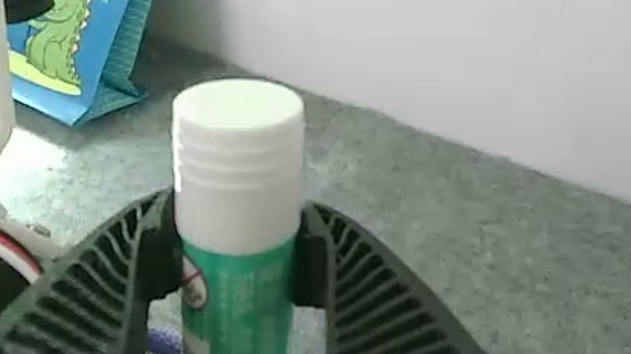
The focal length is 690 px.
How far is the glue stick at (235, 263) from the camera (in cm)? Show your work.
Physical size ≈ 1.9 cm
Opposite edges: (183, 263), (290, 263)
Apparent size = 290 - 183 = 107 px
Depth = focal length * physical size / apparent size = 690 * 1.9 / 107 = 12.3 cm
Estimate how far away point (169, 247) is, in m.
0.12
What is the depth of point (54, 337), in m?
0.09
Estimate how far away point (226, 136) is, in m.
0.11
